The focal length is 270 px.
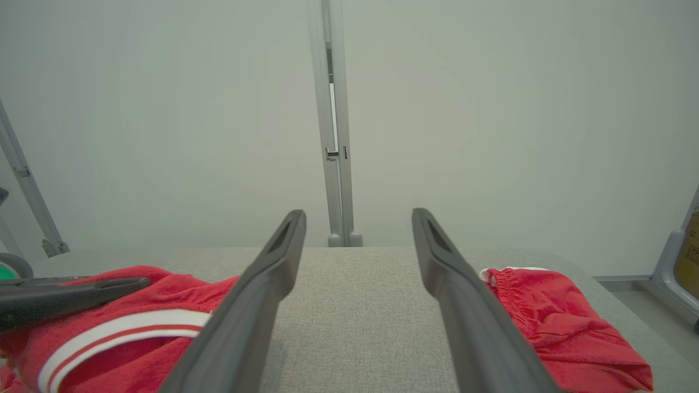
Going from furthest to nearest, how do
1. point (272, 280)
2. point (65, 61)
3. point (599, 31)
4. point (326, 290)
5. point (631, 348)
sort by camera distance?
1. point (65, 61)
2. point (599, 31)
3. point (326, 290)
4. point (631, 348)
5. point (272, 280)

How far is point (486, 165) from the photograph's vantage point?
656mm

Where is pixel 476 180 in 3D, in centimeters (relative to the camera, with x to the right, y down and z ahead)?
(32.0, -3.4, 67.6)

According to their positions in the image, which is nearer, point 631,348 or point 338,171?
point 631,348

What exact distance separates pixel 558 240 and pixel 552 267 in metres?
0.417

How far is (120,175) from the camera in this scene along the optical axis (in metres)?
0.712

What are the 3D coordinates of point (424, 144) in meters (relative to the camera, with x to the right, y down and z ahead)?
(0.182, -0.123, 0.657)

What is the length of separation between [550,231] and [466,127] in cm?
38.8

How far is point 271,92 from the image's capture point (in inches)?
24.72

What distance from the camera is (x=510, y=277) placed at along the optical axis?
1.031 ft

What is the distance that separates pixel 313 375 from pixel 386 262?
20.6 cm

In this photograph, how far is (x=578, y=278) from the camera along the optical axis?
15.27 inches

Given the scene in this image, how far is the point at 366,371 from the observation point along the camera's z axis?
25.3cm

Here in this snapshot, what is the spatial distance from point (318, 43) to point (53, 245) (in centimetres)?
92.9

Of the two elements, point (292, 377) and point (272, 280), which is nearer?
point (272, 280)

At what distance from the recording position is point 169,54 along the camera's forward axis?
0.603 m

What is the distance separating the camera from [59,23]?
57.8cm

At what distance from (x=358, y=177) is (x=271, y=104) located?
278mm

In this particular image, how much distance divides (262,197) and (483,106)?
587 millimetres

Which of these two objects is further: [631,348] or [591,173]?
[591,173]

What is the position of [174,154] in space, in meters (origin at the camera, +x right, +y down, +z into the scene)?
(-0.453, -0.104, 0.687)

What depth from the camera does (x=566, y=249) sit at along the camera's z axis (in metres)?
0.741

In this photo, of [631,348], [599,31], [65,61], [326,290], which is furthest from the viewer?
[65,61]
